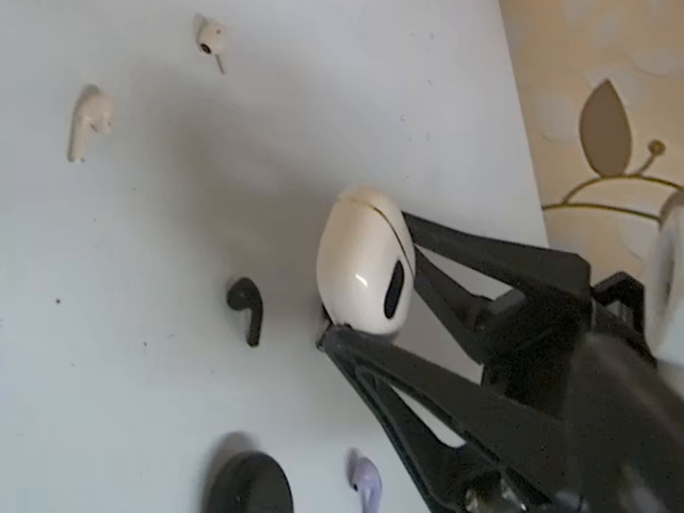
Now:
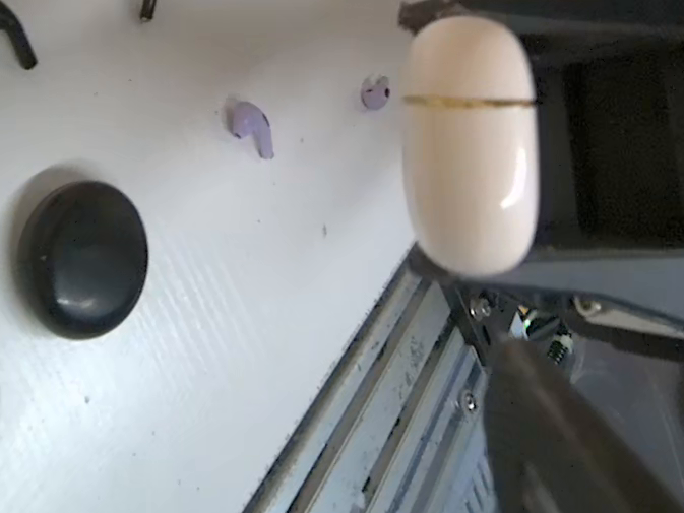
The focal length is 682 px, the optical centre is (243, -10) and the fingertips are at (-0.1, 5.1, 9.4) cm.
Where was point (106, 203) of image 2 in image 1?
[276, 478]
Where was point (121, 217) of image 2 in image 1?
[286, 502]
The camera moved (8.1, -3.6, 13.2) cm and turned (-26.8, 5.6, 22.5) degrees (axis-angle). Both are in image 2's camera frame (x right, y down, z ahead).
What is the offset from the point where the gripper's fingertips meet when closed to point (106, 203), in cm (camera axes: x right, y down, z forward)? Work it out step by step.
In image 1: (276, 478)
Lens distortion: small
With the camera's turn undone = (276, 478) rotated by (26.8, -5.6, -22.5) degrees = (306, 73)
Parallax in x = 306 − 106 = 200 px
Pixels from centre = 306 − 243 = 63 px
Depth = (focal length × move right − pixels from centre × move ahead) ÷ parallax = (682 × 8.1 − 63 × 13.2) ÷ 200 = (5524.2 − 831.6) ÷ 200 = 4692.6 ÷ 200 = 23.5 cm
Right of the camera ≈ -4.7 cm
Down from the camera ≈ 6.8 cm
From the fingertips = (right, down, depth) − fingertips = (-4.7, 6.8, 23.5) − (-0.1, 5.1, 9.4) = (-4.6, 1.7, 14.1) cm
Between the fingers? no
